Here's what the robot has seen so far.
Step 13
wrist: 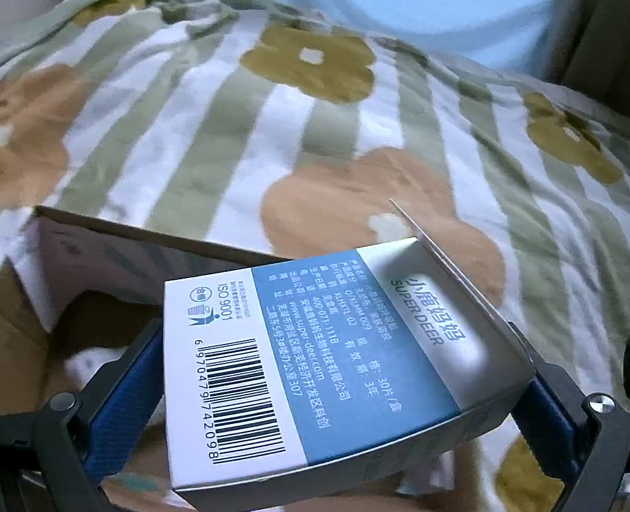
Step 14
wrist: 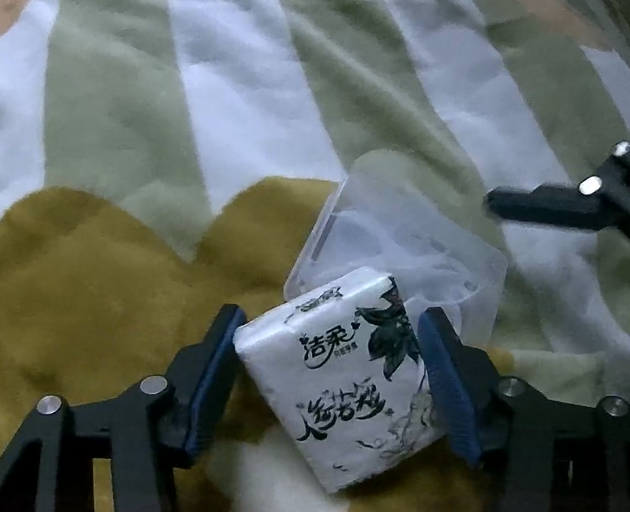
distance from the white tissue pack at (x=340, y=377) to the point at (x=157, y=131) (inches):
4.8
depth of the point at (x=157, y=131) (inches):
5.7
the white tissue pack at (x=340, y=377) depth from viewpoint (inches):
3.9
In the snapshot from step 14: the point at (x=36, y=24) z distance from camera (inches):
5.3
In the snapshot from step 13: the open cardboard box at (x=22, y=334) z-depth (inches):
8.5
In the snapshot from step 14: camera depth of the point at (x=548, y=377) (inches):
5.2
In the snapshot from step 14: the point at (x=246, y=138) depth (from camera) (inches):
6.1
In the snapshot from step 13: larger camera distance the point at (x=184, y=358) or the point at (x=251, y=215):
point at (x=251, y=215)
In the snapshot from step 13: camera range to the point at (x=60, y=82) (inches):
16.1
